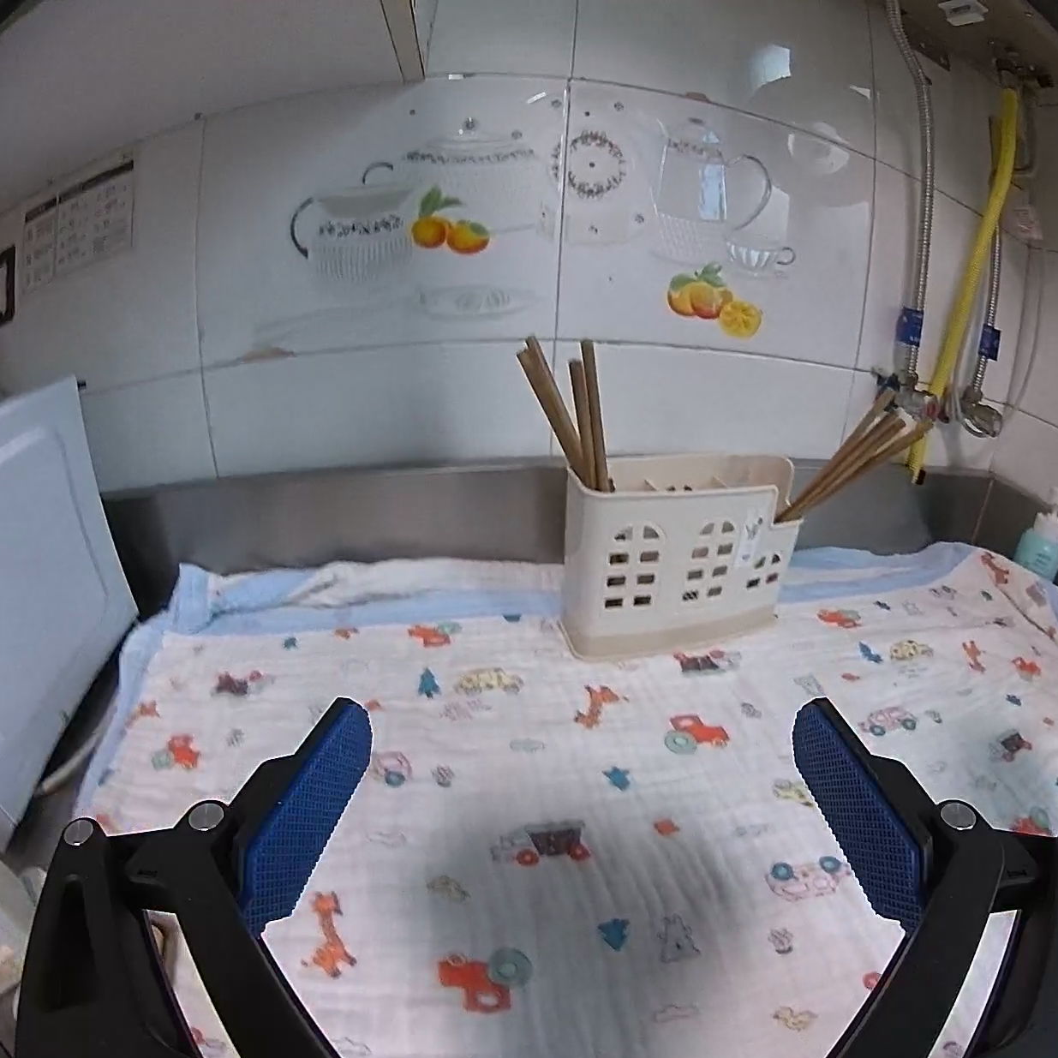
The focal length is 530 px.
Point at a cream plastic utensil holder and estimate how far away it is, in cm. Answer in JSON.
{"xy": [678, 558], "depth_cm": 38.0}
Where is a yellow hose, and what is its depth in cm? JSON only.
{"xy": [959, 319], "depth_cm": 44.9}
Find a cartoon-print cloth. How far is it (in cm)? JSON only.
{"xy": [582, 883], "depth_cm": 24.3}
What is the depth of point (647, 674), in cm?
39.7
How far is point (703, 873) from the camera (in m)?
0.249
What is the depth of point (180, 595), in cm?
40.3
